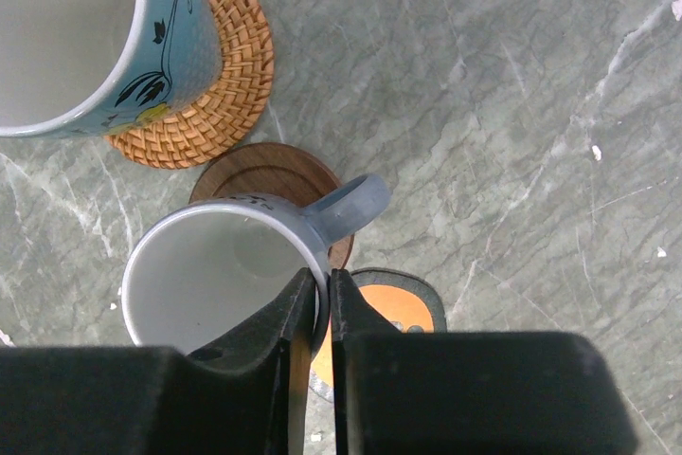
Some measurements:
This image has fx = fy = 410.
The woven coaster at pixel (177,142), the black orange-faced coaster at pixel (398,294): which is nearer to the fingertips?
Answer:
The black orange-faced coaster.
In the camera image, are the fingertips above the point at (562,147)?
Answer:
No.
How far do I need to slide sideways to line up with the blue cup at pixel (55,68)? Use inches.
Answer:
About 3.8 in left, I think.
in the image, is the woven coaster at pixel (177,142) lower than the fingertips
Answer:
No.
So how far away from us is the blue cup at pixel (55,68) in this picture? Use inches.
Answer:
Close to 5.7 in.
